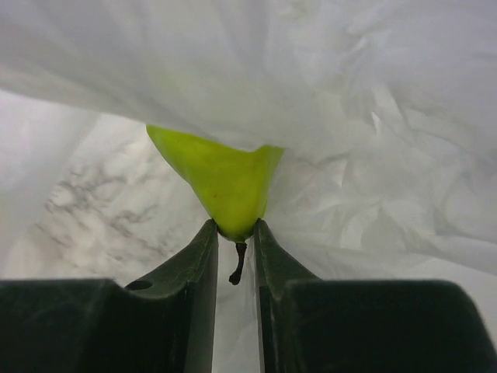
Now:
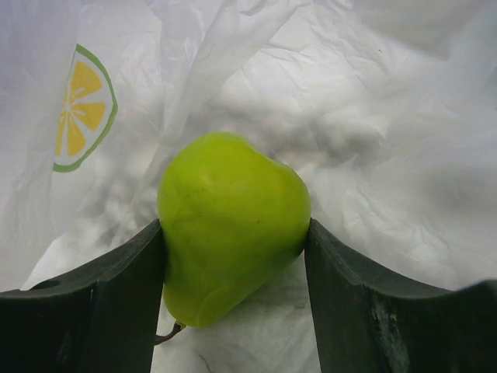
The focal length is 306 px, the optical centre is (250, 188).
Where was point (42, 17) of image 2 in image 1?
out of view
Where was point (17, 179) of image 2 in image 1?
out of view
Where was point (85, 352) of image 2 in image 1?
on the gripper
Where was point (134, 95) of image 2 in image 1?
out of view
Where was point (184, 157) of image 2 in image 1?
moved
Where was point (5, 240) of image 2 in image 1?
out of view
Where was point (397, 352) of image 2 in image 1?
on the gripper
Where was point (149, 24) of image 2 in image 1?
out of view
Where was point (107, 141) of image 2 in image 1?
out of view
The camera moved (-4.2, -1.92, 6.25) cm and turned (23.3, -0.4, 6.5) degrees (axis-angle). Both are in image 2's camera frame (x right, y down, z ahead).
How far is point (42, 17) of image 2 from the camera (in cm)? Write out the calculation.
Same point in image 1: out of view, so can't triangulate
Estimated depth ~ 45.7 cm
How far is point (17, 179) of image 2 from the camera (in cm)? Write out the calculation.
Same point in image 1: out of view, so can't triangulate
Estimated depth ~ 25.6 cm
